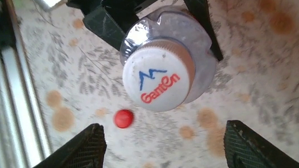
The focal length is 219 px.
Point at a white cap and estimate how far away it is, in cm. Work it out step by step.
Pixel: (159, 76)
Endpoints: (127, 92), (192, 60)
Apparent size = sqrt((192 - 127)^2 + (92 - 60)^2) = 72 px
Physical size ≈ 3.2 cm
Depth = focal length * physical size / apparent size = 219 * 3.2 / 72 = 9.7 cm
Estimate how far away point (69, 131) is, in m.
0.366
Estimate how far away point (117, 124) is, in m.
0.350
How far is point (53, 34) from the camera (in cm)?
40.9
